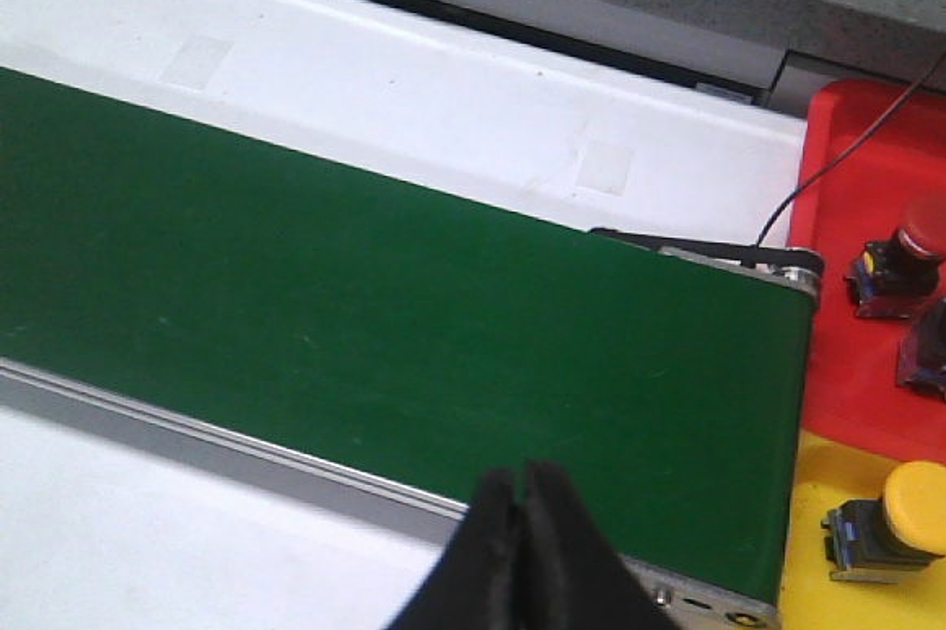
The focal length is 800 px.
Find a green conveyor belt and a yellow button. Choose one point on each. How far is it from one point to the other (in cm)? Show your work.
Green conveyor belt: pixel (407, 332), depth ~ 35.5 cm
Yellow button: pixel (928, 503), depth ~ 32.2 cm
Difference across the image ~ 22.3 cm
Depth difference = 35.5 - 32.2 = 3.3 cm
Straight-line distance = sqrt(difference across the image**2 + depth difference**2) = sqrt(22.3**2 + 3.3**2) = 22.5 cm
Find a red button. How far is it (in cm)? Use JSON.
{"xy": [938, 223], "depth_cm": 39.7}
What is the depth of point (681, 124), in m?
0.528
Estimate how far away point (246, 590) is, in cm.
36.3
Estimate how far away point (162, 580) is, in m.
0.363
